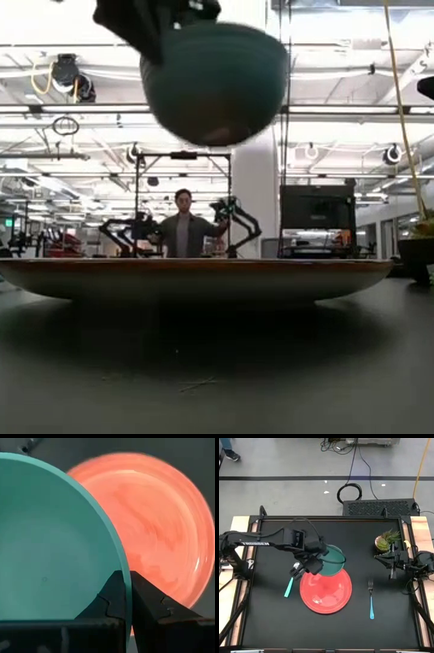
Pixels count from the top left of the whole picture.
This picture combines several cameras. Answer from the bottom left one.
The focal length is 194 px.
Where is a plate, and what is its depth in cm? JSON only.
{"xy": [161, 540], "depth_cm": 28.7}
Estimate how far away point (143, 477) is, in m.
0.291
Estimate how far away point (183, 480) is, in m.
0.278
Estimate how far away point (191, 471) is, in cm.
30.2
